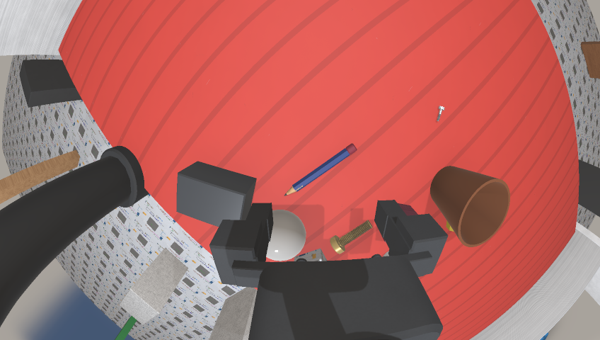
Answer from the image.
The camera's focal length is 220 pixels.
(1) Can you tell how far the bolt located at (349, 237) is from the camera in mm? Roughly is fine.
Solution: 244
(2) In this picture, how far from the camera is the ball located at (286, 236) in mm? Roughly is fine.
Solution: 205
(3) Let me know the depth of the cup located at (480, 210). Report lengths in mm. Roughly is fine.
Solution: 193
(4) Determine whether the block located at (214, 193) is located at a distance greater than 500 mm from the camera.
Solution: No.
